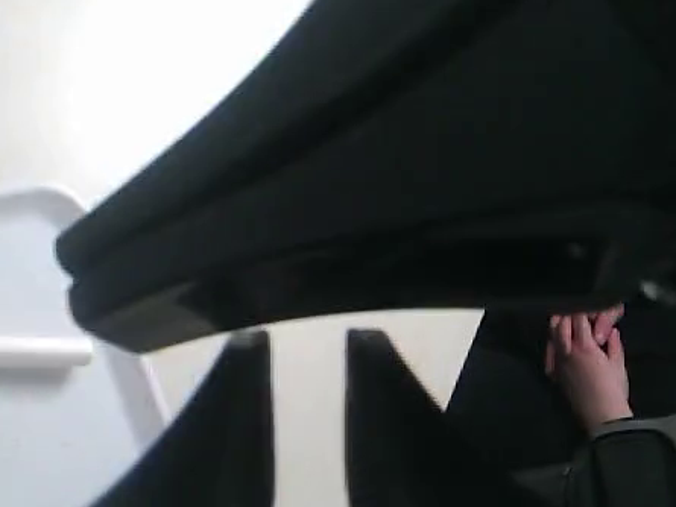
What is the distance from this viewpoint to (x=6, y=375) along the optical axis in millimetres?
379

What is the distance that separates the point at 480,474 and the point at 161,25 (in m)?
0.516

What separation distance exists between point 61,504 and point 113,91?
0.254 m

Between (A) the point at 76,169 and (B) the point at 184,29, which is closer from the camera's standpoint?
(A) the point at 76,169

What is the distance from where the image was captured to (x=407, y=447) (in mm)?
84

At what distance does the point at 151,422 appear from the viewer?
424mm

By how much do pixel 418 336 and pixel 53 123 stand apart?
0.332 meters

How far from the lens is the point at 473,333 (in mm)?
679

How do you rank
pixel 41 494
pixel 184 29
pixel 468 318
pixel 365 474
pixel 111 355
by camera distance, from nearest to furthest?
1. pixel 365 474
2. pixel 41 494
3. pixel 111 355
4. pixel 184 29
5. pixel 468 318

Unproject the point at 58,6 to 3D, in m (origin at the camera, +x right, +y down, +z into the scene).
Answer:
(-0.184, -0.162, 0.475)

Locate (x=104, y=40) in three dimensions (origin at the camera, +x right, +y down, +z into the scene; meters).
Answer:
(-0.159, -0.145, 0.493)

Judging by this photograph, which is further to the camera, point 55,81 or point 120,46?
point 120,46

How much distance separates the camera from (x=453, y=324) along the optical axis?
664 mm

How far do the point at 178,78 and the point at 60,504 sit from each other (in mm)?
294

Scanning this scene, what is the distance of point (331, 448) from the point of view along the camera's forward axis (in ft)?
1.693

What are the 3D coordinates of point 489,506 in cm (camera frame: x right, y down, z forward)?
(1.4, 2.3, 7.3)

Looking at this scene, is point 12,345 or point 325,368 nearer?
point 12,345

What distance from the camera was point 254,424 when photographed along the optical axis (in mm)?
90

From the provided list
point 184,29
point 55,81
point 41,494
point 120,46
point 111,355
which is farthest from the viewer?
point 184,29

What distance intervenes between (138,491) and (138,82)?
18.32 inches

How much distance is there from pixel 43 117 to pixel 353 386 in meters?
0.395

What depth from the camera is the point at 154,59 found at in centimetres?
52.0

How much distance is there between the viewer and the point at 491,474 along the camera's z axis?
80 millimetres
